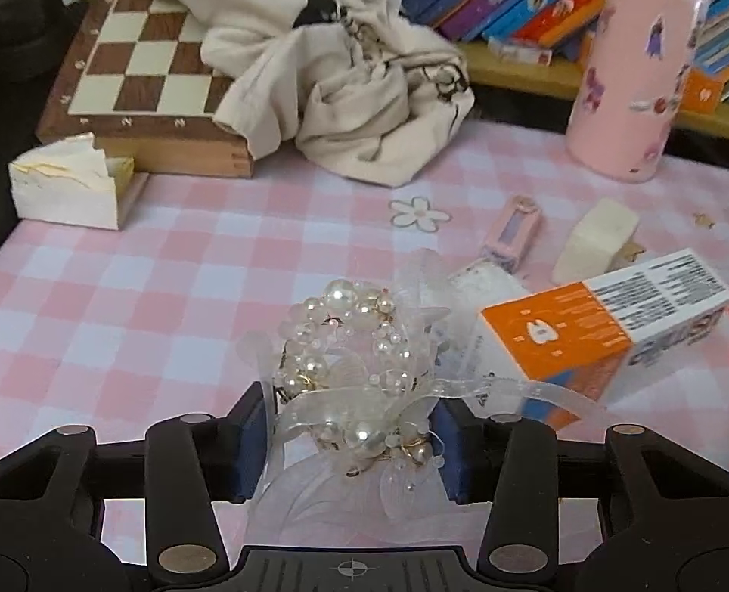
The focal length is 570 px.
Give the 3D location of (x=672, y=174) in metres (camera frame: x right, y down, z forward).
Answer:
(0.279, -0.106, 0.449)

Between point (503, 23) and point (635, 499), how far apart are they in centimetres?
51.6

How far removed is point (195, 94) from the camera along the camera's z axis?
1.077 ft

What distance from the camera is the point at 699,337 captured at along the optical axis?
0.26 m

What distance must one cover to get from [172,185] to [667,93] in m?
0.37

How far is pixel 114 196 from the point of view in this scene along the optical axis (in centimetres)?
29.9

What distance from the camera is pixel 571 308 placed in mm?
227

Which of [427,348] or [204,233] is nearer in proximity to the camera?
[427,348]

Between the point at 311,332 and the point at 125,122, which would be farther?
the point at 125,122

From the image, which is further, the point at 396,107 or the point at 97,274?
the point at 396,107

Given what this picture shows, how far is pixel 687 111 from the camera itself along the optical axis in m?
0.47

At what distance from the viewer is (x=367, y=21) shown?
359 mm

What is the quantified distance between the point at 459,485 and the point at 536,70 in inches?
18.20

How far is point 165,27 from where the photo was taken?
0.35 meters

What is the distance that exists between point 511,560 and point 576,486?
0.127 ft

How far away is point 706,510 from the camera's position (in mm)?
65

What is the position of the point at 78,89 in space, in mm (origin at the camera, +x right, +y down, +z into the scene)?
(-192, -135, 325)

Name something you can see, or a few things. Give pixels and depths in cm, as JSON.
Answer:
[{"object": "pink checked tablecloth", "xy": [126, 280], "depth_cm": 28.7}, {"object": "chessboard", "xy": [142, 69], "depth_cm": 33.4}]
